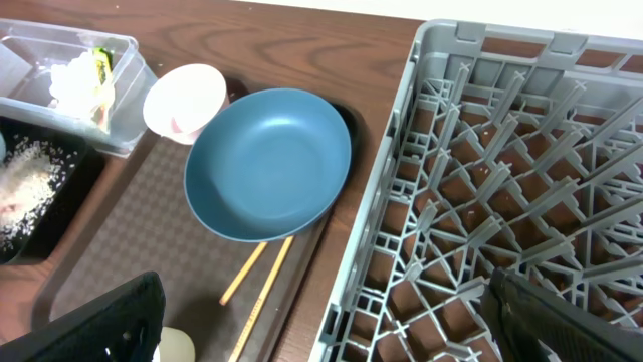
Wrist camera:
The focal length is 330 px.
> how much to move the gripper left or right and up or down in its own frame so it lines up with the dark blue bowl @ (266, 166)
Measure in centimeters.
left by 7 cm; down by 9 cm
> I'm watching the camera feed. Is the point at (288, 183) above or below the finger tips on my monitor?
above
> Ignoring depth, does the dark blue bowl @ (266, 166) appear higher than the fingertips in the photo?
yes
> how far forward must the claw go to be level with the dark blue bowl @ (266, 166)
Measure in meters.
0.32 m
